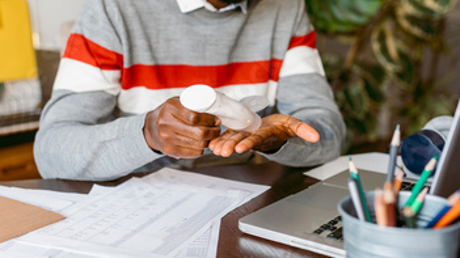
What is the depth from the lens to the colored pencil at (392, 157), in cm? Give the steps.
Edge pixels: (398, 124), (389, 183)
Actual span across the view: about 5.6 cm
Span in pixels = sqrt((398 - 389)^2 + (183 - 124)^2) = 60 px
Focal length: about 510 px
Distance from the camera = focal length * actual span / span in pixels = 510 * 5.6 / 60 = 47.6 cm
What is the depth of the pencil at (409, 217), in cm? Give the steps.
Edge pixels: (406, 206), (414, 228)
Actual span across the view: about 2.1 cm
Span in pixels = sqrt((414 - 406)^2 + (228 - 206)^2) = 23 px
Distance from the camera = focal length * actual span / span in pixels = 510 * 2.1 / 23 = 46.6 cm
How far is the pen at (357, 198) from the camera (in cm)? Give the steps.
Edge pixels: (350, 174), (365, 221)
Actual span across the view: about 4.5 cm
Span in pixels = sqrt((365 - 350)^2 + (221 - 174)^2) = 49 px
Distance from the camera = focal length * actual span / span in pixels = 510 * 4.5 / 49 = 46.8 cm
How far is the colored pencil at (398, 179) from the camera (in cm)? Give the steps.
Edge pixels: (401, 168), (396, 193)
Actual span across the view: about 2.5 cm
Span in pixels = sqrt((401 - 396)^2 + (193 - 168)^2) = 25 px
Distance from the camera = focal length * actual span / span in pixels = 510 * 2.5 / 25 = 51.0 cm
